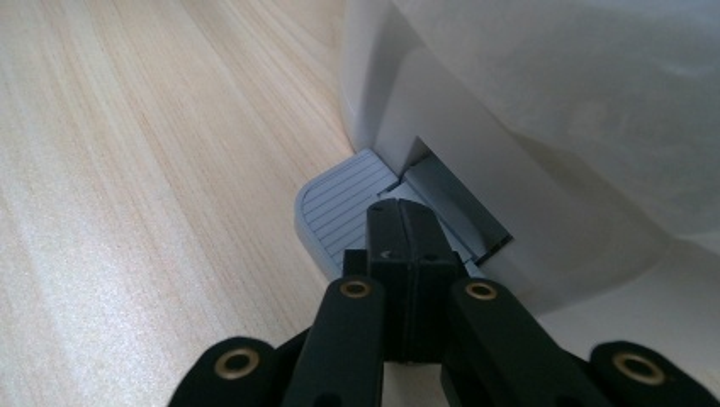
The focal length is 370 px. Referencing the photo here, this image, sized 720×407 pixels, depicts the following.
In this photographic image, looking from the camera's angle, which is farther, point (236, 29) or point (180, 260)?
point (236, 29)

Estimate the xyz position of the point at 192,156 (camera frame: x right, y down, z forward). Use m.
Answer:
(-0.058, -0.016, 0.129)

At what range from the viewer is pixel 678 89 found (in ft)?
0.110

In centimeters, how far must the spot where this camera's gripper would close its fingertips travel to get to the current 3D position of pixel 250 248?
4.4

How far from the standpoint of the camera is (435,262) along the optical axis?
73 millimetres

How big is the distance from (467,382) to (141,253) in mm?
98

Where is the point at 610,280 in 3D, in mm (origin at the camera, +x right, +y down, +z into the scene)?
(49, 15, 72)

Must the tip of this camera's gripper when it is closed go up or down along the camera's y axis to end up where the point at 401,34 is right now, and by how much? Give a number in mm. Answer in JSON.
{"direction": "up", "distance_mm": 46}

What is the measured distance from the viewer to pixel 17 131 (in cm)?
12.1

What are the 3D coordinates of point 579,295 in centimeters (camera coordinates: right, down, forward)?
(5.0, 2.1, 8.2)

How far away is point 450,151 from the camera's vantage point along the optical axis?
98mm

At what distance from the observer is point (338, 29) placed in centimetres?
17.4

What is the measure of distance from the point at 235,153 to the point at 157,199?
0.098ft

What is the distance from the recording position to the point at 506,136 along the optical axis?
80 mm

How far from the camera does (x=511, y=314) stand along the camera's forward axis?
2.40 inches

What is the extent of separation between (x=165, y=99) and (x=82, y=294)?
74 mm

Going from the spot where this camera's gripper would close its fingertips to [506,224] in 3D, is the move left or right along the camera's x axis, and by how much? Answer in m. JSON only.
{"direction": "right", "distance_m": 0.030}

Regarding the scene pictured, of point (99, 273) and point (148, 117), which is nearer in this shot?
point (99, 273)

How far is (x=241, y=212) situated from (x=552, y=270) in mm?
93

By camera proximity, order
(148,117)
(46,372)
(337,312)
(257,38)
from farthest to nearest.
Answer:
(257,38)
(148,117)
(46,372)
(337,312)

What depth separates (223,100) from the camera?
0.142 metres

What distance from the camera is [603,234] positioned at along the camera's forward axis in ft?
0.228

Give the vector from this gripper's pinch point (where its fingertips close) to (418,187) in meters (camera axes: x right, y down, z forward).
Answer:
(0.011, -0.012, 0.010)

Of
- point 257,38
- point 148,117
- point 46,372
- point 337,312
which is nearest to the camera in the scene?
point 337,312

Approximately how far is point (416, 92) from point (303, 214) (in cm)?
4.9

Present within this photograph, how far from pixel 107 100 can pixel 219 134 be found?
1.66 inches

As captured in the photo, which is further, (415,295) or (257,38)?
(257,38)
